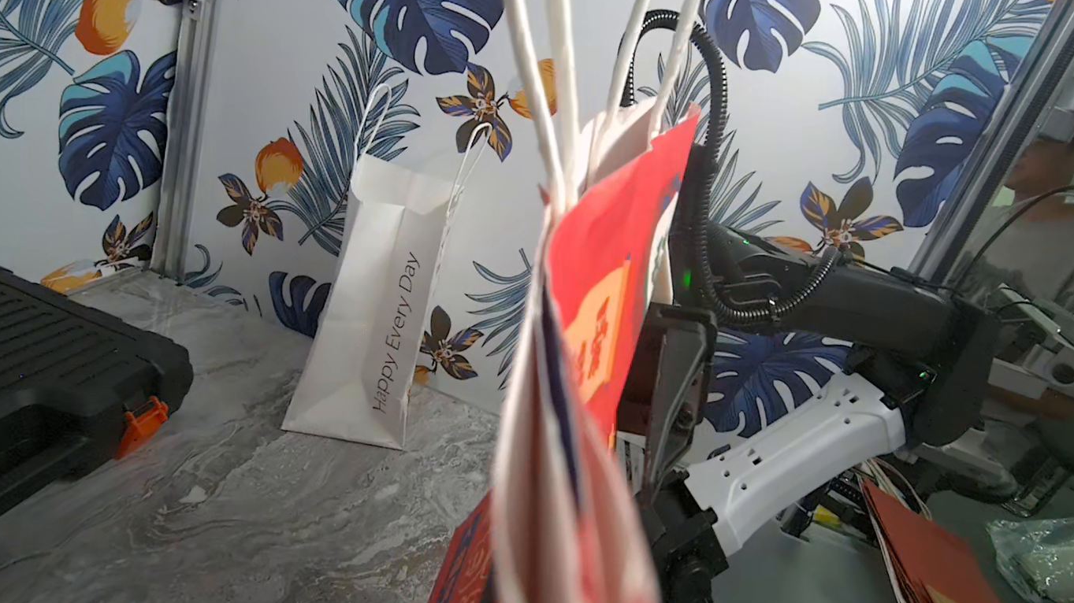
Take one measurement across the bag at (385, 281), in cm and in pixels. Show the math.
True size ≈ 34.0 cm
Edges: (341, 438), (416, 172)
Size in pixels = √((416 − 341)² + (438 − 172)²) = 276 px
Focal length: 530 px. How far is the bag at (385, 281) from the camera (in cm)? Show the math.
Distance from the camera = focal length × true size ÷ size in pixels = 530 × 34.0 ÷ 276 = 65.3 cm
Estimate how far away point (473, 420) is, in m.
0.737
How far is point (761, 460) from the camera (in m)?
0.471
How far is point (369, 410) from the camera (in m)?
0.629
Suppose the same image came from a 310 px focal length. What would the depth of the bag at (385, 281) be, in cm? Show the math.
Distance from the camera = focal length × true size ÷ size in pixels = 310 × 34.0 ÷ 276 = 38.2 cm
